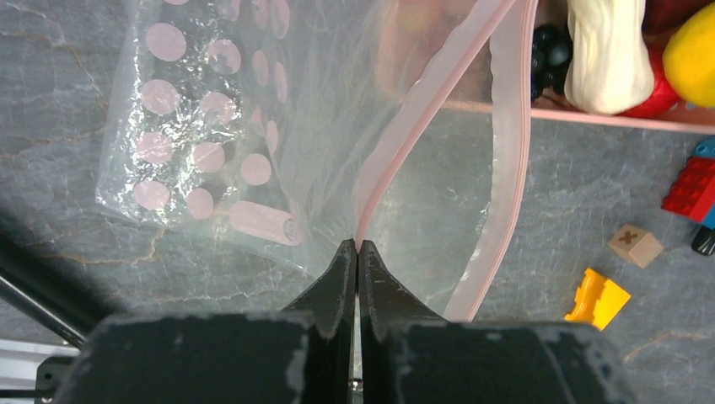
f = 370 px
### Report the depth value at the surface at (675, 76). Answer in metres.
The surface at (675, 76) sits about 0.264m away.

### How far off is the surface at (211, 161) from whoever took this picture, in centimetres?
31.8cm or so.

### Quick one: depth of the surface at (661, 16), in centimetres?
Depth: 26.3cm.

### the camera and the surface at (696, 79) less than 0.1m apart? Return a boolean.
false

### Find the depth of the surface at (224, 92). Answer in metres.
Maybe 0.308m.

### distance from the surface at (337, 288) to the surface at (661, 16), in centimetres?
I'd say 32.1cm.

